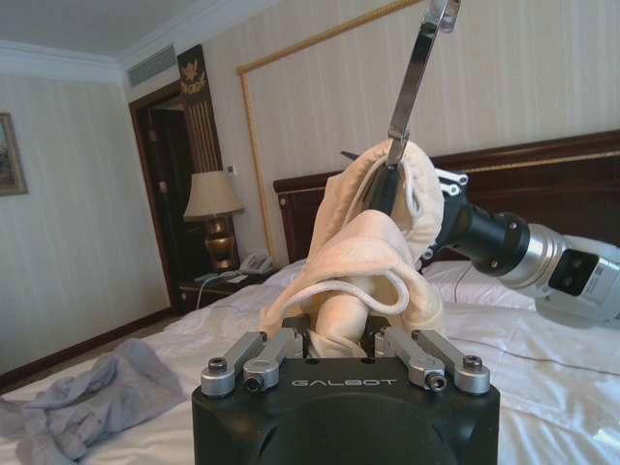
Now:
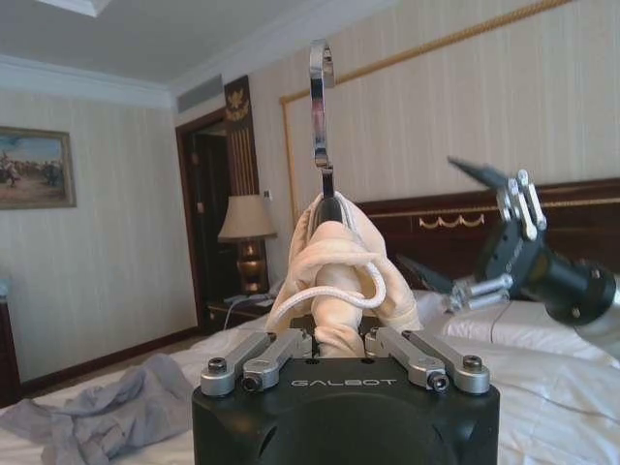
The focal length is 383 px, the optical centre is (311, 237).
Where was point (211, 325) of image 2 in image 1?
[184, 306]
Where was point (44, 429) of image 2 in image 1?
[16, 424]
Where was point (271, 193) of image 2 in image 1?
[235, 168]
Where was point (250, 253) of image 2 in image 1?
[218, 230]
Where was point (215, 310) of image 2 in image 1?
[186, 290]
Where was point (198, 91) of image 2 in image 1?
[149, 63]
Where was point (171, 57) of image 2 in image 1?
[117, 27]
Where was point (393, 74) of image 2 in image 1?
[351, 39]
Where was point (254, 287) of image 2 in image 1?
[224, 264]
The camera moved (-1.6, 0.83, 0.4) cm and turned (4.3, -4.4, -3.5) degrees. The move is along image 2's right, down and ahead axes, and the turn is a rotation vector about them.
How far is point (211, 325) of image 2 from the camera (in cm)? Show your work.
In image 1: (184, 306)
Lens distortion: small
Corrected for the turn = (184, 306) rotated by (-4.3, 4.4, 3.5) degrees = (209, 327)
Shift in x = 209 - 211 = -2 px, too small to triangulate
Estimated depth ~ 383.8 cm
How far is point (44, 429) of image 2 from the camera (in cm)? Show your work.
In image 1: (16, 424)
Lens distortion: small
Corrected for the turn = (16, 424) rotated by (-4.3, 4.4, 3.5) degrees = (39, 432)
Shift in x = 39 - 44 = -5 px, too small to triangulate
Estimated depth ~ 107.0 cm
